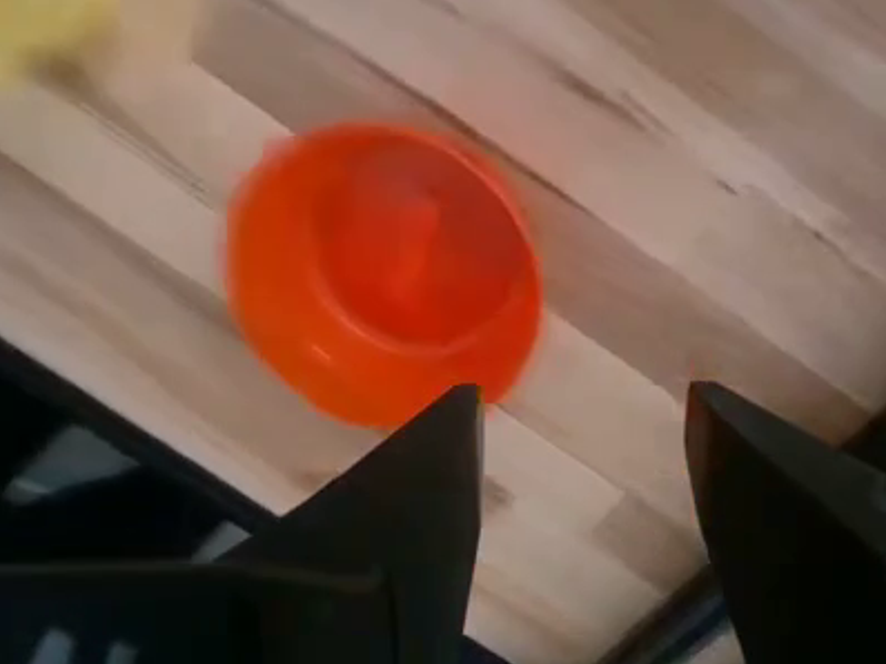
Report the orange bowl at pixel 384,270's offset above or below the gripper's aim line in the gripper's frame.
You'd move 1.8 in down.

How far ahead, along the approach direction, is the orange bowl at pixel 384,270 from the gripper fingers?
Looks like 7.7 in.

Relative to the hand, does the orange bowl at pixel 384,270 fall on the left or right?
My answer: left.

